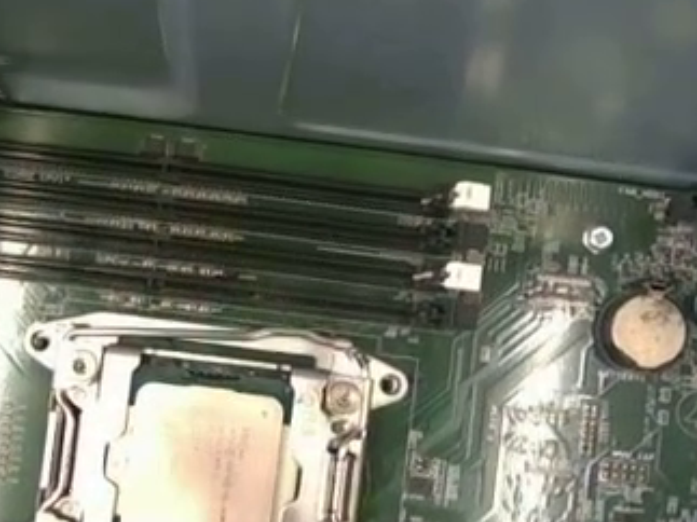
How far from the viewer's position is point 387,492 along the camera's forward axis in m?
0.231

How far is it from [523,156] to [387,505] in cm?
10.1

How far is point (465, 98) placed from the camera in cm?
20.4

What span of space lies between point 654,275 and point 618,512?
6.6 centimetres

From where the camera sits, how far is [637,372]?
0.803ft

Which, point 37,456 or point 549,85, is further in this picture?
point 37,456

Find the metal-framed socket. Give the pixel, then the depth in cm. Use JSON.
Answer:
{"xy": [50, 471], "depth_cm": 21.4}

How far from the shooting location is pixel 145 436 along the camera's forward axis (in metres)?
0.216

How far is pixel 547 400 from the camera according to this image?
240 millimetres

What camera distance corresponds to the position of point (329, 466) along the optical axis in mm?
223

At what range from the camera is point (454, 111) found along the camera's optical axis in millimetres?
213

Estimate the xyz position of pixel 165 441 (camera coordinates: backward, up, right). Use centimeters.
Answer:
(-21.7, -4.7, -4.8)

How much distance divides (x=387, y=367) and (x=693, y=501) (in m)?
0.093

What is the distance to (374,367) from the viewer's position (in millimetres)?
233

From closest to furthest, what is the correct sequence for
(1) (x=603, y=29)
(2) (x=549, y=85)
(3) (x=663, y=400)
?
(1) (x=603, y=29), (2) (x=549, y=85), (3) (x=663, y=400)

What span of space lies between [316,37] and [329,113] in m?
0.046

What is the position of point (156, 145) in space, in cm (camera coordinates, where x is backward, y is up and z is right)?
(-23.5, 3.2, -5.3)

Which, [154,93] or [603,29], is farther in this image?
[154,93]
